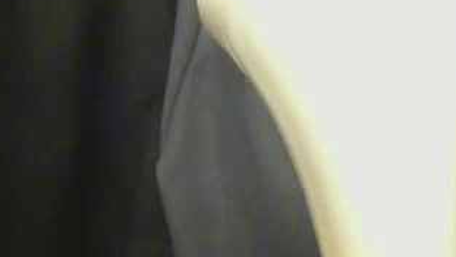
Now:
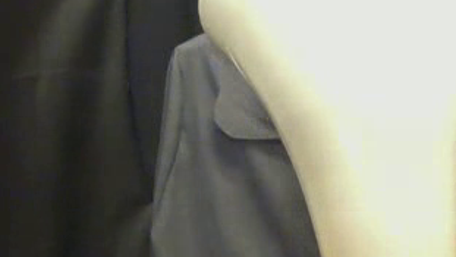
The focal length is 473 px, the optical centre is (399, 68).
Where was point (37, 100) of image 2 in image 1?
out of view
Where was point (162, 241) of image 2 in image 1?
[170, 173]
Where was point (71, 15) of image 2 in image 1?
out of view
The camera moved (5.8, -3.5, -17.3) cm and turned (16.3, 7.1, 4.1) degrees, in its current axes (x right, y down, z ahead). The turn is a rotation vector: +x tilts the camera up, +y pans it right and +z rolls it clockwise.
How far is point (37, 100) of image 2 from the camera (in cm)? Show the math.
Same point in image 1: out of view, so can't triangulate
Estimated depth ≈ 72.1 cm
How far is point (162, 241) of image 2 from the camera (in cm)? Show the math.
Same point in image 1: (170, 173)
Lens distortion: too large to triangulate
Estimated depth ≈ 40.3 cm
